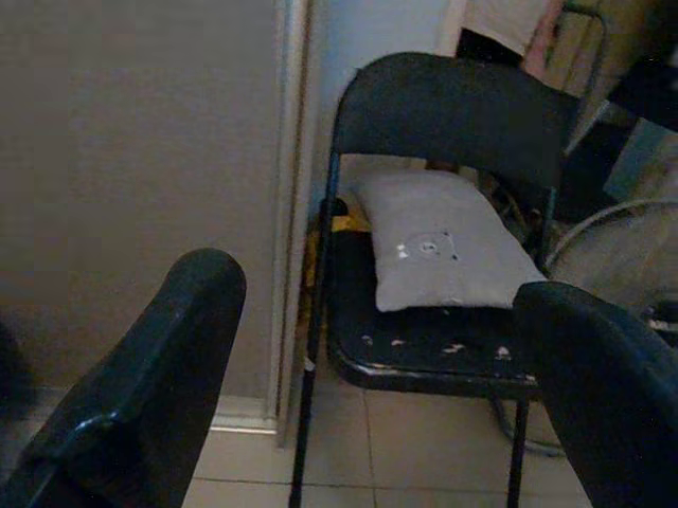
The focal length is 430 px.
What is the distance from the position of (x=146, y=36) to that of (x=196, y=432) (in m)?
0.51

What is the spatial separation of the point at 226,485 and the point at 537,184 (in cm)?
77.6

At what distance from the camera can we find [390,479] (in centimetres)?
83.0

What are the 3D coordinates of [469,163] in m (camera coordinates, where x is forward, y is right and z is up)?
(0.746, 0.221, 0.156)

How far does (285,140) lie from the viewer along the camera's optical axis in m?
0.53

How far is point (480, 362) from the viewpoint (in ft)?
2.04

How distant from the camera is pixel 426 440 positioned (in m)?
0.90

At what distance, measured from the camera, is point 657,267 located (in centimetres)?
77.7

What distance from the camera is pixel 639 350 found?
66 mm

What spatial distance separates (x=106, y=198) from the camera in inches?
22.72

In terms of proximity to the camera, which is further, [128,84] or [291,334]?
[291,334]

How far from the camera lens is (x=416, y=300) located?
62.3 cm

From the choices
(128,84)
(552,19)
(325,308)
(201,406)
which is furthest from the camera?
(552,19)

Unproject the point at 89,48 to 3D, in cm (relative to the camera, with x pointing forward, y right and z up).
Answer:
(46.8, -27.5, 22.4)

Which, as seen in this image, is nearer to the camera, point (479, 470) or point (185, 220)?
point (185, 220)

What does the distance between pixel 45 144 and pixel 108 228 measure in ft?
0.43

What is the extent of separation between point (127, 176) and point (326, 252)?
12.72 inches

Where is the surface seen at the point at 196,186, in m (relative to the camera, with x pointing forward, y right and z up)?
(0.577, -0.194, 0.089)

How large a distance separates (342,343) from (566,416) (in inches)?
21.31

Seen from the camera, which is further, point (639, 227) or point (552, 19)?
point (552, 19)

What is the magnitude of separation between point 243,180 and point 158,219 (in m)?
0.14

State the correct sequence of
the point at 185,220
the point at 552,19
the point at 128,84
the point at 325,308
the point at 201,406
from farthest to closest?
the point at 552,19 > the point at 325,308 > the point at 185,220 > the point at 128,84 > the point at 201,406

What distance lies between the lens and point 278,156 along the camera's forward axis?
0.55m
